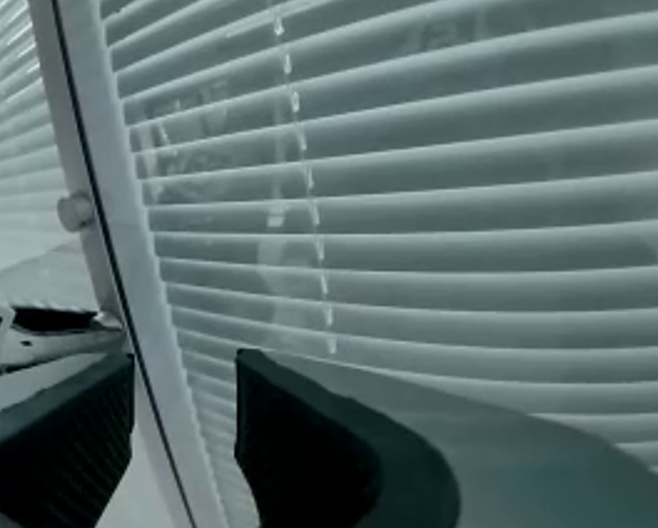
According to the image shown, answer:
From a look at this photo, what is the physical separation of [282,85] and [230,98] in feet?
0.12

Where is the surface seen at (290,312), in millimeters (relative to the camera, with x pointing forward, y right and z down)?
(271, -26, 34)

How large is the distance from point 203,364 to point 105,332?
0.303 feet

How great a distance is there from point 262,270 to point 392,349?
0.10 metres

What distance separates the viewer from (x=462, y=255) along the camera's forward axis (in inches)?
8.49

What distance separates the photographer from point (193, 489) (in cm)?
38.4

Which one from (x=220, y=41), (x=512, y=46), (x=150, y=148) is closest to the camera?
(x=512, y=46)

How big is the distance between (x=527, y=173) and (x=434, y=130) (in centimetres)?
4.9

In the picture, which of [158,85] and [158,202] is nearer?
[158,85]

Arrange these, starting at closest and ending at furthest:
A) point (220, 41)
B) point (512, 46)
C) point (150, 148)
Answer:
point (512, 46), point (220, 41), point (150, 148)

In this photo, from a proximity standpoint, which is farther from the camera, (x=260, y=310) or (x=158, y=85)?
(x=260, y=310)

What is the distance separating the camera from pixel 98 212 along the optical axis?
25.3cm

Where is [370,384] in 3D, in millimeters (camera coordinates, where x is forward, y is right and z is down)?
(262, 28, 78)

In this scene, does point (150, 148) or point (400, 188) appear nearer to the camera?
point (400, 188)

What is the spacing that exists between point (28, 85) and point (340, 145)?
12.44 inches

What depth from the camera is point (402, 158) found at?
204 millimetres

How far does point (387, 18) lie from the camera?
0.17 m

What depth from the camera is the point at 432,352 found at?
0.809 ft

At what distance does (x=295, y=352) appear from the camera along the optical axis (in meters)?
0.28

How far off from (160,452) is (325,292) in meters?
0.26

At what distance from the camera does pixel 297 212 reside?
0.780 feet

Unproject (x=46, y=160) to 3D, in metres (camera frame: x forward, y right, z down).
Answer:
(0.292, -0.276, -0.094)

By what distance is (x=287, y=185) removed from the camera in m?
0.23
